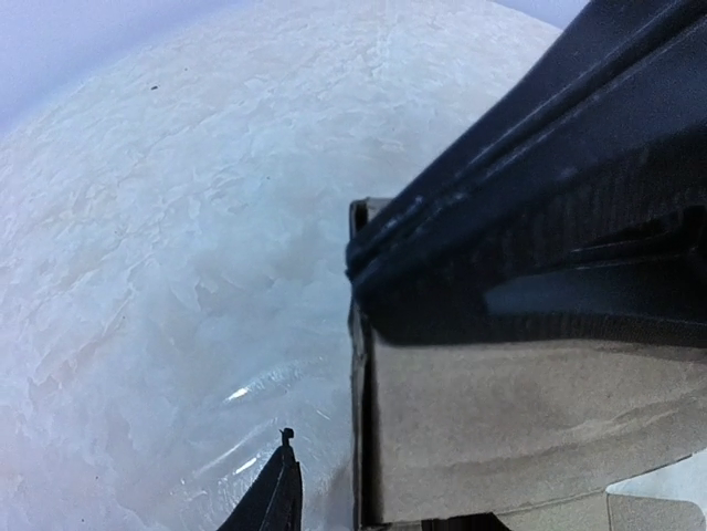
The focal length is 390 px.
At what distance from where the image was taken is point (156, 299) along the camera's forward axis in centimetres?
17.8

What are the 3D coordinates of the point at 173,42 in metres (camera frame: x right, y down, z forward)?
(-0.206, -0.255, 0.362)

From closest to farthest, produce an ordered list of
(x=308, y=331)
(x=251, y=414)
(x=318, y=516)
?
(x=318, y=516), (x=251, y=414), (x=308, y=331)

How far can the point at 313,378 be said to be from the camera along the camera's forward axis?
15.8cm

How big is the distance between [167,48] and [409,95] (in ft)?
0.934

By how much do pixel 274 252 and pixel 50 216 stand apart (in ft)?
0.571

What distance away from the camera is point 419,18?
38.5cm

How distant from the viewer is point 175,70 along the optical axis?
1.040 feet

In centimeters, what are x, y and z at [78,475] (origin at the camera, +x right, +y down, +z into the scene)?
(-12.3, 9.3, 12.6)

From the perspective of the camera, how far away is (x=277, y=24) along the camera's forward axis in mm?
372

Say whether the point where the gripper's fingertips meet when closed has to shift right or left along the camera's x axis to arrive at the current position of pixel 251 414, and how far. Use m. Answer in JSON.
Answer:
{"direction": "left", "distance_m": 0.044}

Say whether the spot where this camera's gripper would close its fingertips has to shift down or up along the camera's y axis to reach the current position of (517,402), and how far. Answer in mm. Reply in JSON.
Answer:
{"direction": "up", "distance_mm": 31}

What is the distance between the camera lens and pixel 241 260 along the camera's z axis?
192 millimetres

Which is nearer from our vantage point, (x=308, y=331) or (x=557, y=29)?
(x=308, y=331)

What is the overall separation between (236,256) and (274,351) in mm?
57

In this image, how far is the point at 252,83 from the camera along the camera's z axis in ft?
0.959

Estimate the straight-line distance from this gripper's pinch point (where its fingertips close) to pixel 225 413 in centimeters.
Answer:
7.7

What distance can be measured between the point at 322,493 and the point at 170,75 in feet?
1.179

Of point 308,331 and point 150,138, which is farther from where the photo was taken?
point 150,138

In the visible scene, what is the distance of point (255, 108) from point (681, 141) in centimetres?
28.6

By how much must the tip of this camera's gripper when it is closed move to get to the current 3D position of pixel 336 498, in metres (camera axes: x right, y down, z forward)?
(-0.008, 0.037, 0.036)

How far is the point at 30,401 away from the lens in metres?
0.142

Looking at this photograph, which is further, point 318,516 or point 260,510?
point 318,516

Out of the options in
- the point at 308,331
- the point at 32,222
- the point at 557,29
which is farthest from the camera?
the point at 557,29

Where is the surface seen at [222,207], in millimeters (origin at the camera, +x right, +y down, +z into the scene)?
(-75, -33, 212)

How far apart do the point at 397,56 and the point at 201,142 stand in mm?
192

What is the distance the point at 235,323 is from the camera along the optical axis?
17.2cm
